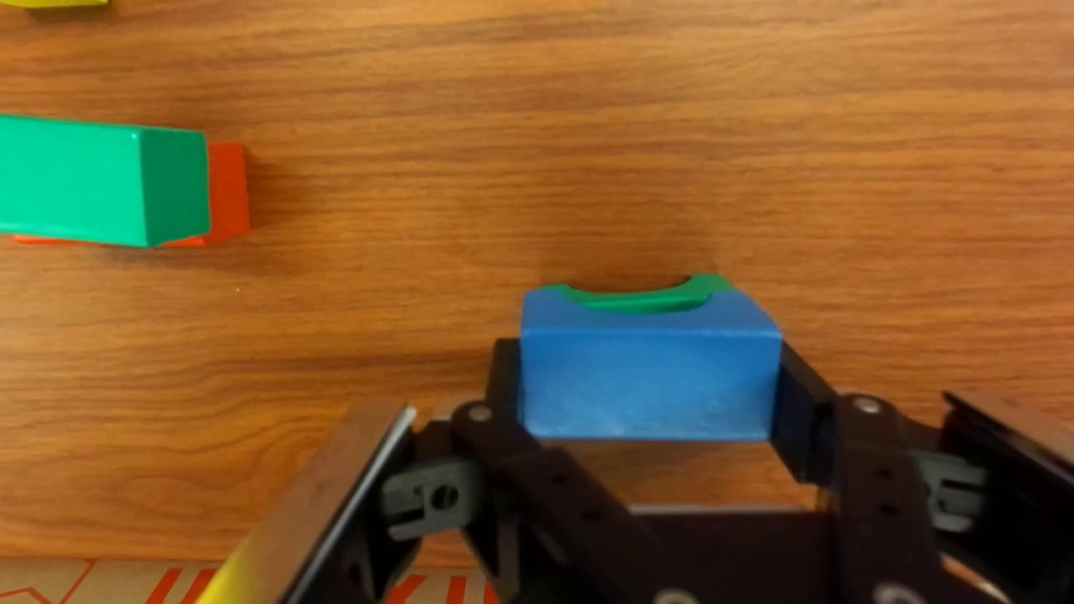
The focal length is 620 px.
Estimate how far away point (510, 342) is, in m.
0.155
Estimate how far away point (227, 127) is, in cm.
21.2
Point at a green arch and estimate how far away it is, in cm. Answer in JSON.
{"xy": [709, 285], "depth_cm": 18.9}
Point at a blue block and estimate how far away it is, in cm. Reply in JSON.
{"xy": [647, 382], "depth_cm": 15.0}
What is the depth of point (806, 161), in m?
0.204
